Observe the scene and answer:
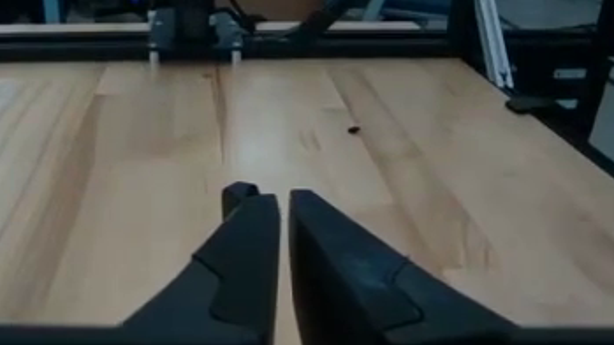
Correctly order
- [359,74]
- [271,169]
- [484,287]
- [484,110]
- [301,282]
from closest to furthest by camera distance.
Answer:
[301,282]
[484,287]
[271,169]
[484,110]
[359,74]

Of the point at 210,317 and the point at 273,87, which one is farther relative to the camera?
the point at 273,87

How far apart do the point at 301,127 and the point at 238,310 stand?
511 millimetres

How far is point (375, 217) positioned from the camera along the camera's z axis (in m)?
0.444

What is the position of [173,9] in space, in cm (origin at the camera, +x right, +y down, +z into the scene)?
(-17.3, -21.1, 71.1)

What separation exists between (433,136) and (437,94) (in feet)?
0.385

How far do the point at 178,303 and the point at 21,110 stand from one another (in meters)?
0.579

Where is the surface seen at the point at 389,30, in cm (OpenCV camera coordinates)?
(11.5, -20.1, 81.2)

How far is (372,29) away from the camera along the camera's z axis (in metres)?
0.834

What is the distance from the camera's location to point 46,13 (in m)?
2.213

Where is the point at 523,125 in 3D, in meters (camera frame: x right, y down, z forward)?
(0.218, -0.049, 0.604)

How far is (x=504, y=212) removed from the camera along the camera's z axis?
0.463 metres

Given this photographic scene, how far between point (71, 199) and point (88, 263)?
0.081 meters

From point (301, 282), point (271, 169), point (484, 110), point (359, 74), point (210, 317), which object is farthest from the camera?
point (359, 74)

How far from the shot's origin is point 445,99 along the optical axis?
65.5 cm

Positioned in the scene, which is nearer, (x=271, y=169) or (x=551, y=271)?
(x=551, y=271)

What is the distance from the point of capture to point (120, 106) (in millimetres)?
587

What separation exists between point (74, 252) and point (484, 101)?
47.6cm

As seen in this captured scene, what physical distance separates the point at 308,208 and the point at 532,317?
0.311 metres

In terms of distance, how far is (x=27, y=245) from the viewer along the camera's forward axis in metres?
0.379

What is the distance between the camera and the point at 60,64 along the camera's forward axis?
690 mm

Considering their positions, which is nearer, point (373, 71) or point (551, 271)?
point (551, 271)

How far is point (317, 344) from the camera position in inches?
3.53
